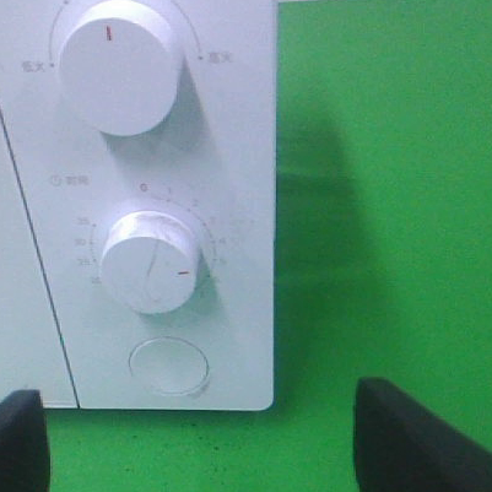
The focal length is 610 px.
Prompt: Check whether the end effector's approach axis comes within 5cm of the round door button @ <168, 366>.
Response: No

